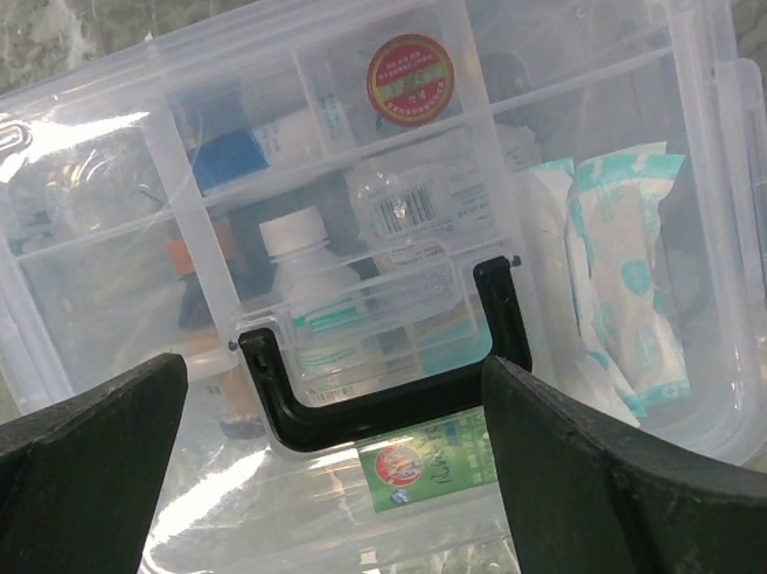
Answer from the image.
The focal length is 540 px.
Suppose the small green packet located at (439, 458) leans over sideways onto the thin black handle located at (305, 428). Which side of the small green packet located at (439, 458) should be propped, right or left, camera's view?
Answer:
left
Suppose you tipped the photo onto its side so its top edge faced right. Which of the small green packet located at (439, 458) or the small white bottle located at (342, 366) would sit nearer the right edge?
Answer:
the small white bottle
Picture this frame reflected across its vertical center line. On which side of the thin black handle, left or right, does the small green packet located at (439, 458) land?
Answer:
left
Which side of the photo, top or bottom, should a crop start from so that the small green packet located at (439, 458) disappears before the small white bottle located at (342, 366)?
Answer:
bottom
